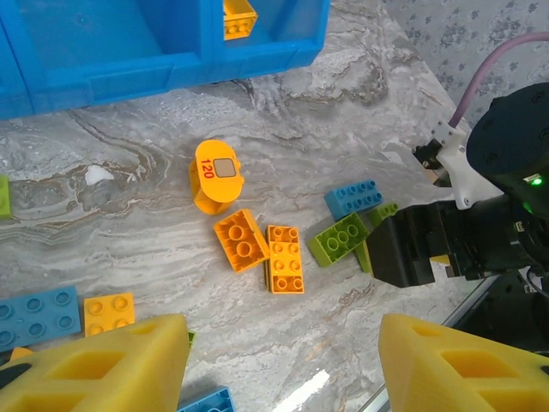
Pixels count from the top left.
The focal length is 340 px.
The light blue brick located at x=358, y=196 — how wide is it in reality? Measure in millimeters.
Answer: That'd be about 32 millimeters.
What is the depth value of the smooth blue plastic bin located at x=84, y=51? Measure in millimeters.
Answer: 322 millimeters from the camera.
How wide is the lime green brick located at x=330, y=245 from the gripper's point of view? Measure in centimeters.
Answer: Maybe 3.1 centimeters.
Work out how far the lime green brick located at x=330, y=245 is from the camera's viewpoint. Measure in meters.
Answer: 0.345 meters from the camera.
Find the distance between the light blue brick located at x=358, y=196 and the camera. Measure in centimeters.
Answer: Roughly 38.2 centimeters.
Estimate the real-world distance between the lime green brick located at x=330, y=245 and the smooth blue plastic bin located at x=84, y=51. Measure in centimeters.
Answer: approx 30.7 centimeters
